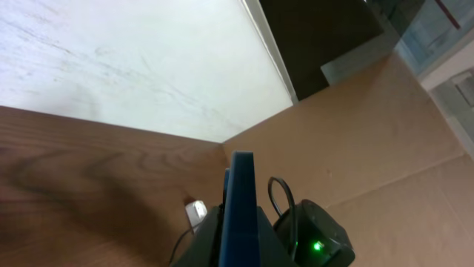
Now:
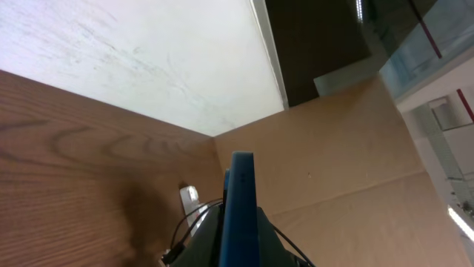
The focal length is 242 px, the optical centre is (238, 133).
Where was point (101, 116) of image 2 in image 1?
[79, 135]
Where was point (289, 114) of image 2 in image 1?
[299, 108]
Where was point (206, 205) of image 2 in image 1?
hidden
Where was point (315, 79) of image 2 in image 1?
[322, 67]
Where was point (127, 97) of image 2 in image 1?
[108, 110]
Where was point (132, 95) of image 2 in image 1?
[114, 107]
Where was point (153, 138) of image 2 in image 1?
[149, 152]
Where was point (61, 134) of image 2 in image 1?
[24, 162]
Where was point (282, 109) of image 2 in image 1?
[291, 104]
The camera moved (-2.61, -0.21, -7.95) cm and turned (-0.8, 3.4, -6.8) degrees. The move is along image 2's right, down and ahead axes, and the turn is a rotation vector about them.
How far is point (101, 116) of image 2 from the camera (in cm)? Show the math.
In image 1: (79, 135)
Lens distortion: small
Corrected for the turn = (79, 135) rotated by (0.8, -3.4, 6.8) degrees = (59, 111)
Shift in x = 59 - 101 = -42 px
Pixels from centre = 59 - 238 = -179 px
Depth = (focal length * move right - pixels from centre * move ahead) / shift = (242 * (-2.61) - (-179) * (-7.95)) / (-42) = (-631.62 - 1423.05) / (-42) = -2054.67 / (-42) = 48.9 cm
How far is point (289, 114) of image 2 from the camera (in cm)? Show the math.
In image 1: (299, 108)
Lens distortion: small
Corrected for the turn = (299, 108) rotated by (0.8, -3.4, 6.8) degrees = (287, 111)
Shift in y = 111 - 114 = -3 px, too small to triangulate
Depth ≈ 104.6 cm
